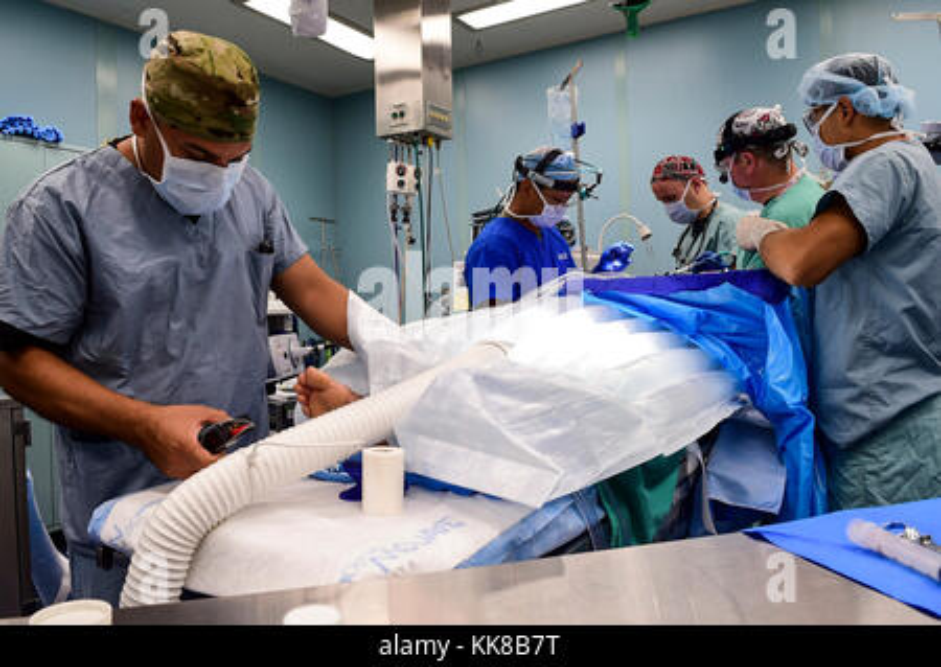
### How much distance separates the camera from the surgeon wearing blue cap at pixel column 525, row 233? No need to be exact.
2.8 metres

### How much distance separates the camera from the blue surgical cap at pixel column 858, row 86? No need to be exact.
1.8 metres

### How much distance separates the camera from the camouflage pattern cap at pixel column 203, row 86? No need to be exact.
1.5 metres

### How much distance separates the camera from the surgical face mask at pixel column 193, row 180? No need to be exact.
1.6 metres

### Is the camouflage pattern cap at pixel column 203, row 86's width under 0.3 metres? Write 1 for yes and 0 for no.
1

